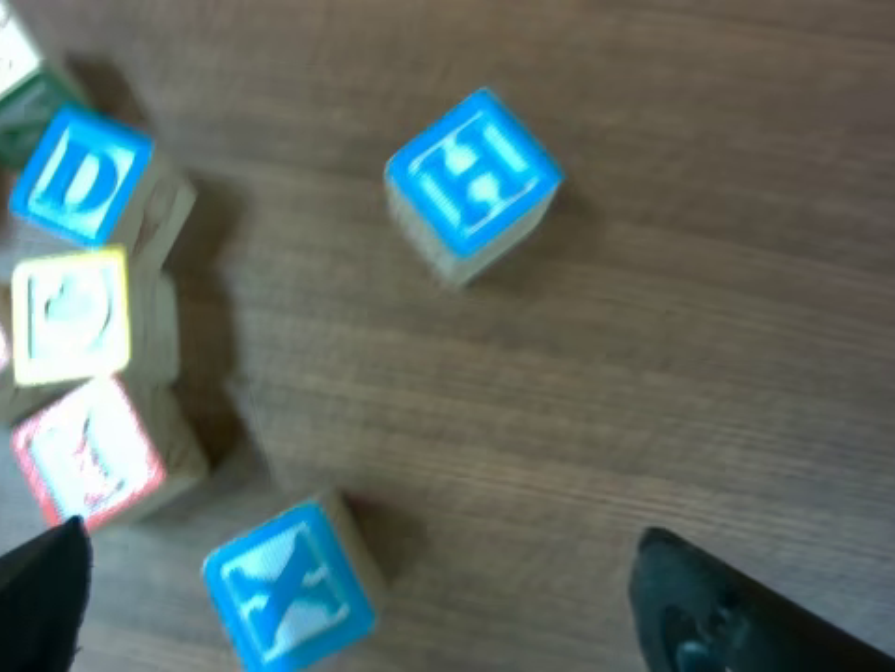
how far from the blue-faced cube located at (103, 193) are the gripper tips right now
10.8 cm in a straight line.
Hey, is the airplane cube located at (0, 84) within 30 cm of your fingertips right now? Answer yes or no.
yes
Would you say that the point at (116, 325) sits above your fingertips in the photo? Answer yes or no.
Yes.
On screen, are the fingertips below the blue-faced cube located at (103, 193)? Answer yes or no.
Yes.
